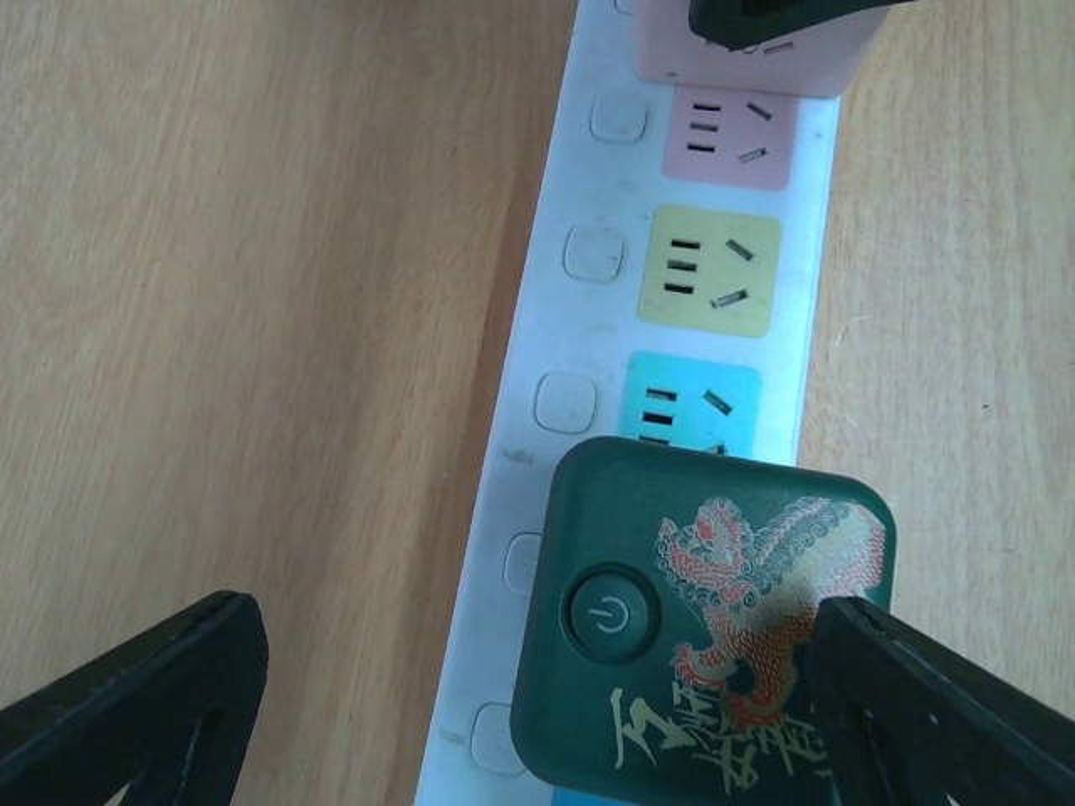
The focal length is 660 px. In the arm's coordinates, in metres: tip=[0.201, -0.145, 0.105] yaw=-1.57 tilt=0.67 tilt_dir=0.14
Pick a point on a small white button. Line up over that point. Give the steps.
Small white button: at (593, 252)
Going straight down, the gripper lands at: (544, 621)
Error right in the picture ≈ 0.007 m
Error up in the picture ≈ 0.089 m
Picture right, in the arm's axes = (cos(yaw), sin(yaw)) = (cos(-1.57), sin(-1.57)) = (0.001, -1.000)
Picture up, in the arm's axes = (-sin(yaw), cos(yaw)) = (1.000, 0.001)
Move = error right × picture right + error up × picture up = 0.007 × (0.001, -1.000) + 0.089 × (1.000, 0.001) = (0.089, -0.007) m
Target = tip + move = (0.201, -0.145) + (0.089, -0.007) = (0.290, -0.152) m
Length of the move = √(0.089² + (-0.007)²) = 0.089 m
Already lined up (within 0.02 m)? 0.089 ≥ 0.02, so no
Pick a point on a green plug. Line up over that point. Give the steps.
Green plug: at (706, 638)
Going straight down, the gripper lands at: (544, 621)
Error right in the picture ≈ 0.026 m
Error up in the picture ≈ -0.002 m
Picture right, in the arm's axes = (cos(yaw), sin(yaw)) = (cos(-1.57), sin(-1.57)) = (0.001, -1.000)
Picture up, in the arm's axes = (-sin(yaw), cos(yaw)) = (1.000, 0.001)
Move = error right × picture right + error up × picture up = 0.026 × (0.001, -1.000) + (-0.002) × (1.000, 0.001) = (-0.002, -0.026) m
Target = tip + move = (0.201, -0.145) + (-0.002, -0.026) = (0.199, -0.171) m
Length of the move = √((-0.002)² + (-0.026)²) = 0.026 m
Already lined up (within 0.02 m)? 0.026 ≥ 0.02, so no
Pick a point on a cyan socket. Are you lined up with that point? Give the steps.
Cyan socket: at (689, 403)
Going straight down, the gripper lands at: (544, 621)
Error right in the picture ≈ 0.031 m
Error up in the picture ≈ 0.047 m
Picture right, in the arm's axes = (cos(yaw), sin(yaw)) = (cos(-1.57), sin(-1.57)) = (0.001, -1.000)
Picture up, in the arm's axes = (-sin(yaw), cos(yaw)) = (1.000, 0.001)
Move = error right × picture right + error up × picture up = 0.031 × (0.001, -1.000) + 0.047 × (1.000, 0.001) = (0.047, -0.031) m
Target = tip + move = (0.201, -0.145) + (0.047, -0.031) = (0.248, -0.176) m
Length of the move = √(0.047² + (-0.031)²) = 0.056 m
Lined up (within 0.02 m)? 0.056 ≥ 0.02, so no
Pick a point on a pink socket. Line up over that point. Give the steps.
Pink socket: at (731, 138)
Going straight down, the gripper lands at: (544, 621)
Error right in the picture ≈ 0.045 m
Error up in the picture ≈ 0.121 m
Picture right, in the arm's axes = (cos(yaw), sin(yaw)) = (cos(-1.57), sin(-1.57)) = (0.001, -1.000)
Picture up, in the arm's axes = (-sin(yaw), cos(yaw)) = (1.000, 0.001)
Move = error right × picture right + error up × picture up = 0.045 × (0.001, -1.000) + 0.121 × (1.000, 0.001) = (0.121, -0.045) m
Target = tip + move = (0.201, -0.145) + (0.121, -0.045) = (0.322, -0.190) m
Length of the move = √(0.121² + (-0.045)²) = 0.129 m
Already lined up (within 0.02 m)? 0.129 ≥ 0.02, so no
